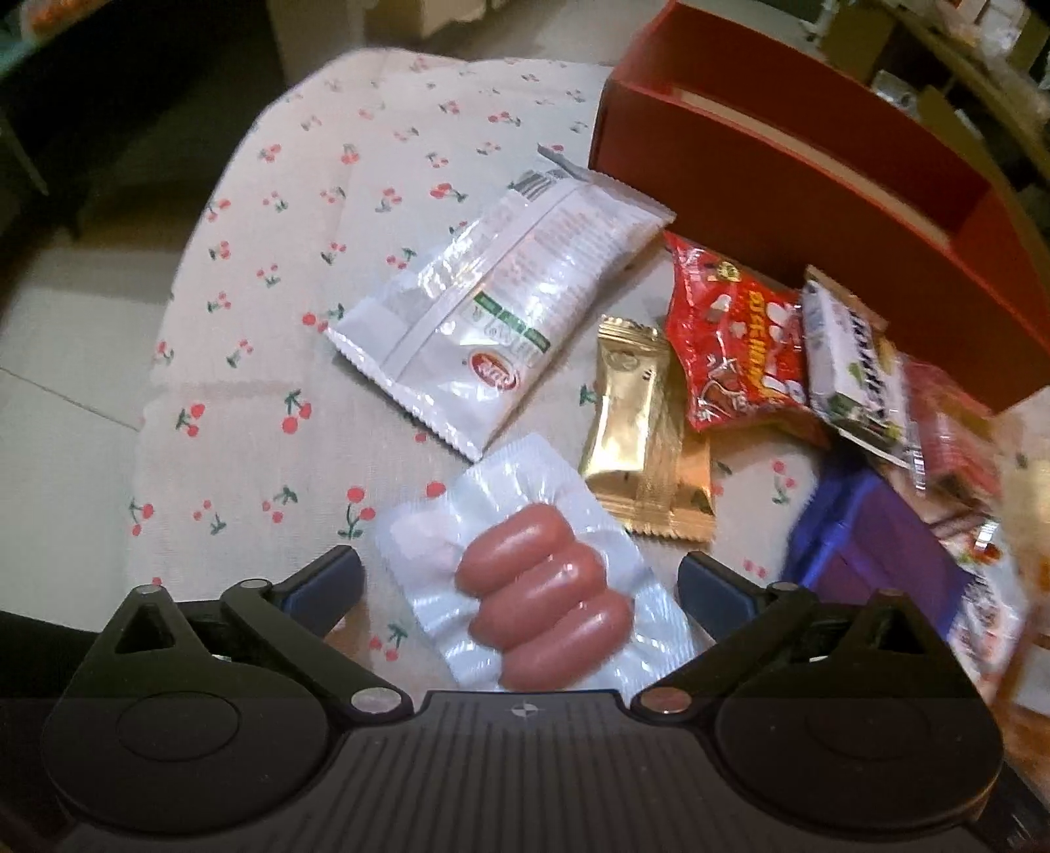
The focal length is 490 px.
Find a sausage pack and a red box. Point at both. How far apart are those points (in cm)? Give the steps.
Sausage pack: at (526, 584), depth ~ 13.6 cm
Red box: at (778, 161), depth ~ 15.2 cm
Gap across the image ~ 18.2 cm
Depth gap = 15.2 - 13.6 = 1.6 cm
Distance = sqrt(gap across the image**2 + depth gap**2) = sqrt(18.2**2 + 1.6**2) = 18.3 cm
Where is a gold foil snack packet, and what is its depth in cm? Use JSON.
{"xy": [647, 466], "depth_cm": 16.0}
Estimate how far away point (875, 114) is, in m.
0.218
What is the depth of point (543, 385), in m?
0.176
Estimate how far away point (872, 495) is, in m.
0.156
